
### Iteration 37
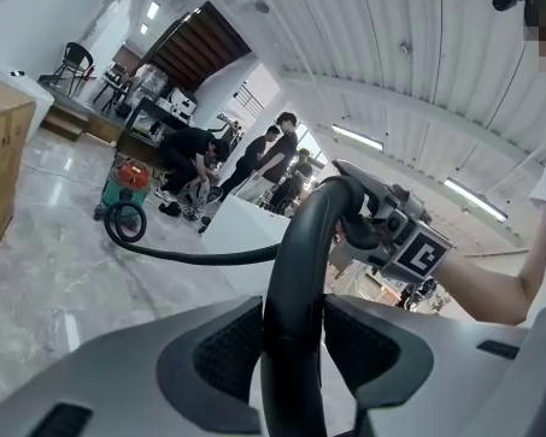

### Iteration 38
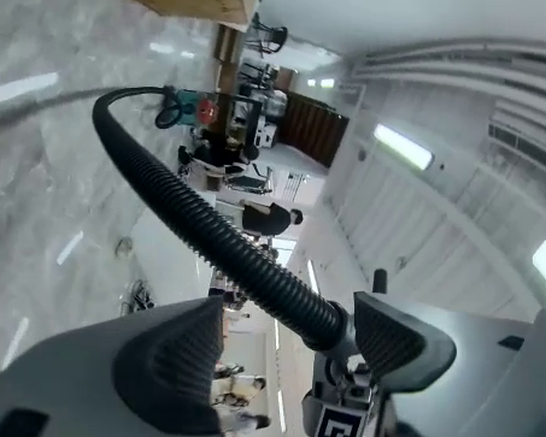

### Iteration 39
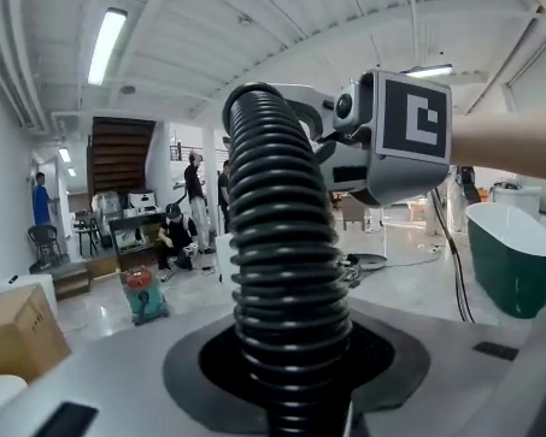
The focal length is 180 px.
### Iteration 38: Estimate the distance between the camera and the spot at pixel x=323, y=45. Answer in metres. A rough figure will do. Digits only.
2.9

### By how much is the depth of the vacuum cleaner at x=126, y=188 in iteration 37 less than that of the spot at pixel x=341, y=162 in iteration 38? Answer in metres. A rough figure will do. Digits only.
2.5

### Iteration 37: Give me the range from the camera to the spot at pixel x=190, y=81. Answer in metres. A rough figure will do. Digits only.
3.7

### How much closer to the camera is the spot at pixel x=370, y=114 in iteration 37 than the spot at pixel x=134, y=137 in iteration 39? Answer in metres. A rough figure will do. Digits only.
0.6

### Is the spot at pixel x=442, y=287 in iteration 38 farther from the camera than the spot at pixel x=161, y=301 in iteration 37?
Yep

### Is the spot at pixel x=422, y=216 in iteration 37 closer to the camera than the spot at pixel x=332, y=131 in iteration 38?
Yep

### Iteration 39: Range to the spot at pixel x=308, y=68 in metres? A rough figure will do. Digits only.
2.3

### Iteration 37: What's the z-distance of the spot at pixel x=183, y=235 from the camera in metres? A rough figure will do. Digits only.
1.7

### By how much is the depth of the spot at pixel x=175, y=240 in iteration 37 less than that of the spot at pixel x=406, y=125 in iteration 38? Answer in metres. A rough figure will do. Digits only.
0.4

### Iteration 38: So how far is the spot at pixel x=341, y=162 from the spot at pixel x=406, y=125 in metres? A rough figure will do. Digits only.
1.7

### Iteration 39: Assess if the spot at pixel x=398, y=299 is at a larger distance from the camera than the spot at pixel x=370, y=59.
Nope

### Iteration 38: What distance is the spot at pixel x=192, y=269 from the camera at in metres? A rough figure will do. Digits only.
1.6

